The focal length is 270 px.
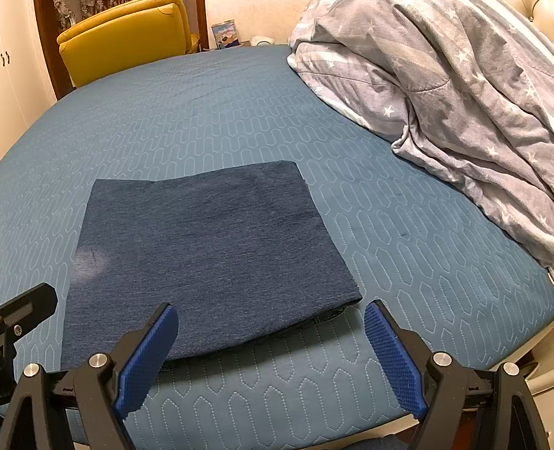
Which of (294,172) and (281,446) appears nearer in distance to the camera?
(281,446)

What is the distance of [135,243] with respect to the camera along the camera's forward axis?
319 mm

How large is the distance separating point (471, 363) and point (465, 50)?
486mm

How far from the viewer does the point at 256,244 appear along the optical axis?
302 mm

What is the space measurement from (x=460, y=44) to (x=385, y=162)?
11.19 inches

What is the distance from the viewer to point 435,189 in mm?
413

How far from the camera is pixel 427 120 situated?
40.2cm

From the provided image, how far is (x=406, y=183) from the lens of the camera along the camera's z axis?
1.386 ft

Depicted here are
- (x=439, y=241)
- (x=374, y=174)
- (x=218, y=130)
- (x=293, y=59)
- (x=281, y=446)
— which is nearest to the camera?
(x=281, y=446)

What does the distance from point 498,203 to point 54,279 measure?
0.722 m

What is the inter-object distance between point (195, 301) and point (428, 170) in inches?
17.77

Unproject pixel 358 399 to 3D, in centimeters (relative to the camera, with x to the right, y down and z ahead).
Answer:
(8.0, 16.8, 20.8)

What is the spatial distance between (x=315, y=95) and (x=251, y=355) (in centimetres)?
69.7

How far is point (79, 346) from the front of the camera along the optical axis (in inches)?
8.29

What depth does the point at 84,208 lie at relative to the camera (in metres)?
0.388

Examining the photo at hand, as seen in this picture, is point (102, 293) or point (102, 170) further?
point (102, 170)

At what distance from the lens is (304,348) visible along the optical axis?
24.5 cm

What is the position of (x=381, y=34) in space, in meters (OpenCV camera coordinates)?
(0.196, -0.359, 0.378)

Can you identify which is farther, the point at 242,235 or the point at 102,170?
the point at 102,170

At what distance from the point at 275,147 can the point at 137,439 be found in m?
0.501

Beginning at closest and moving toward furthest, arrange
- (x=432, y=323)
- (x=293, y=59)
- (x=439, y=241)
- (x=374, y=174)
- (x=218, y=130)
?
(x=432, y=323) < (x=439, y=241) < (x=374, y=174) < (x=218, y=130) < (x=293, y=59)

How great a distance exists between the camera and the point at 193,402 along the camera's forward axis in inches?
8.00

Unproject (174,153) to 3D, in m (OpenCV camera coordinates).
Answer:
(-0.203, -0.143, 0.492)
